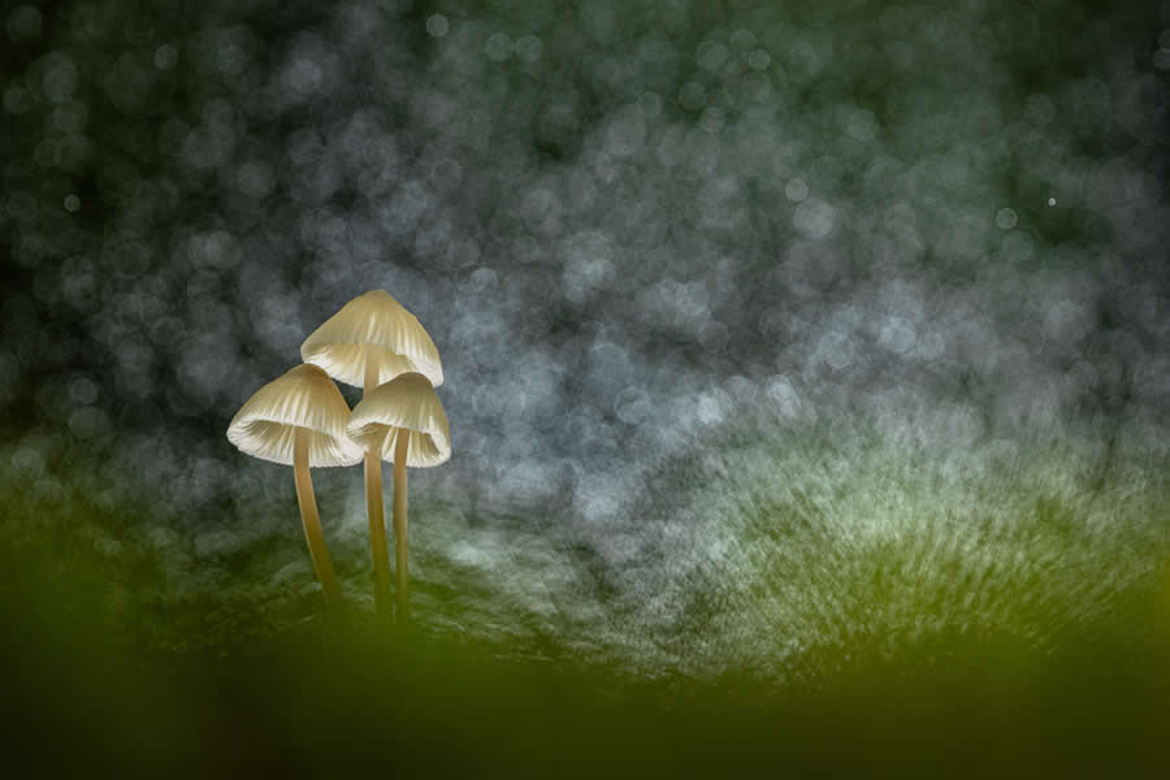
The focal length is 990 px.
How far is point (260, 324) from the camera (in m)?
0.198
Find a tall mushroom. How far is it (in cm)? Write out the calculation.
Pixel: (368, 365)
Edge pixels: (371, 290), (381, 610)
Apparent size = √((381 − 371)² + (610 − 290)²) = 320 px
Actual size ≈ 5.0 cm
Depth = focal length × actual size ÷ apparent size = 990 × 5.0 ÷ 320 = 15.5 cm
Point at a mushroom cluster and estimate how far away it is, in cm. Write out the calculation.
Pixel: (358, 433)
Edge pixels: (337, 605), (365, 293)
Apparent size = √((365 − 337)² + (605 − 293)²) = 313 px
Actual size ≈ 4.9 cm
Depth = focal length × actual size ÷ apparent size = 990 × 4.9 ÷ 313 = 15.5 cm
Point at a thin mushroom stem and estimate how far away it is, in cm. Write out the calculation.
Pixel: (376, 506)
Edge pixels: (368, 347), (384, 610)
Apparent size = √((384 − 368)² + (610 − 347)²) = 263 px
Actual size ≈ 4.1 cm
Depth = focal length × actual size ÷ apparent size = 990 × 4.1 ÷ 263 = 15.4 cm
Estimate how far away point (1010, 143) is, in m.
0.207
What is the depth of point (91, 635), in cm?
7.8
